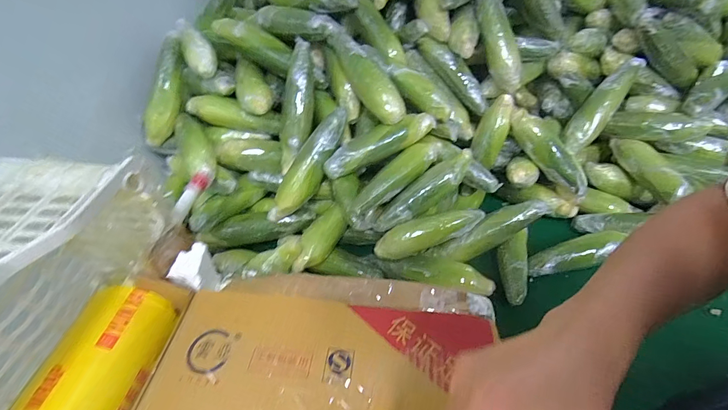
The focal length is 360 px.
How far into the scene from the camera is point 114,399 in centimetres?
35.2

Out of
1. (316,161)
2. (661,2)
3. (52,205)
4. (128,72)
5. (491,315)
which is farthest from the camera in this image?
(128,72)

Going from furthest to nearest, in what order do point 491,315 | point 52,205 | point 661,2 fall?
point 661,2 > point 491,315 > point 52,205

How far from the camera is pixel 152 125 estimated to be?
79.1 cm

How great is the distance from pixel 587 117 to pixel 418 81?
38.4 centimetres

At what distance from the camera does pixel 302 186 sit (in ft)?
2.382

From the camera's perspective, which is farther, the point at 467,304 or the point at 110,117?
the point at 110,117

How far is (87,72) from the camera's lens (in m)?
1.862

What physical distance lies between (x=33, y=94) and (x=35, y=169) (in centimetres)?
190.8

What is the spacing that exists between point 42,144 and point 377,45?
187.0 cm

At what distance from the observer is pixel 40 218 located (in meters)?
0.302

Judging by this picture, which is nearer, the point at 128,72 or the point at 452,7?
the point at 452,7

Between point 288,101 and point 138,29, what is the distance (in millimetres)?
1573

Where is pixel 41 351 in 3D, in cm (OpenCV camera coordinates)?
(-34.8, 15.8, 38.9)

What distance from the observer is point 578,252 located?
0.709m

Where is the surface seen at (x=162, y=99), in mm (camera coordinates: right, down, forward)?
(-437, -229, 784)

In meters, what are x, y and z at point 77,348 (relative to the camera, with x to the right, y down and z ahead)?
(-0.283, 0.142, 0.356)

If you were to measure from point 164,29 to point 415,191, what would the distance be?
187.0cm

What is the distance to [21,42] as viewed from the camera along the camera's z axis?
1727 mm

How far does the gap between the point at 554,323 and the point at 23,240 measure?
392mm

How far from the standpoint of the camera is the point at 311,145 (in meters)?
0.711

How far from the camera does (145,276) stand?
1.295ft

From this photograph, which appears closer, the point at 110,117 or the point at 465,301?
the point at 465,301
